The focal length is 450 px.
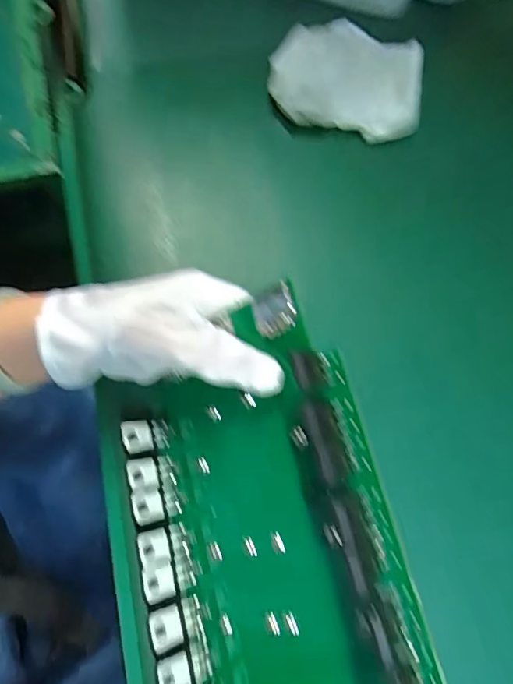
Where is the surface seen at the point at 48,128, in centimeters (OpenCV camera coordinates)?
(-22.8, -23.5, 49.1)

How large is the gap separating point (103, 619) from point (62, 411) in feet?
0.55

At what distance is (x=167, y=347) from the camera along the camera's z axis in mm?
234

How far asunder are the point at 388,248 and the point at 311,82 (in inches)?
9.29

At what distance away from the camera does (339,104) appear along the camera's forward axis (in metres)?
0.36

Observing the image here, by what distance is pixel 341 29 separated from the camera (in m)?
0.37

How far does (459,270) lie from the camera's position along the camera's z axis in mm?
540

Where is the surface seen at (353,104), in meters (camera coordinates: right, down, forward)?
(0.079, -0.192, 0.363)

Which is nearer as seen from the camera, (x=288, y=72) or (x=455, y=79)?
(x=288, y=72)

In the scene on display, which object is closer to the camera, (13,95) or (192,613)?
(192,613)

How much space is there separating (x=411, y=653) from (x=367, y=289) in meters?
0.46

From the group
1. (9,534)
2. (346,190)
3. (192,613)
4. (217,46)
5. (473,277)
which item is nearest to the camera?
(192,613)

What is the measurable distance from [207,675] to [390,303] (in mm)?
465

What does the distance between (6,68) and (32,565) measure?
518mm

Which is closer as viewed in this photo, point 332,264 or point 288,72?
point 288,72

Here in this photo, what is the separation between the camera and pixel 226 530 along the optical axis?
27.8 centimetres

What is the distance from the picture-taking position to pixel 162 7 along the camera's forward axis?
0.47 meters

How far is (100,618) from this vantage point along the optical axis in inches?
13.64

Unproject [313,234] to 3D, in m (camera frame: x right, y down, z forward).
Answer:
(0.068, -0.129, 0.539)

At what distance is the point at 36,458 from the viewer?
1.152ft

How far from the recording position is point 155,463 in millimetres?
269

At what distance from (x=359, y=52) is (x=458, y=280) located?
30.1cm

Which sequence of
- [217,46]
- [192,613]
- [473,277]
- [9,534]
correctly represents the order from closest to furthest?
[192,613]
[9,534]
[217,46]
[473,277]
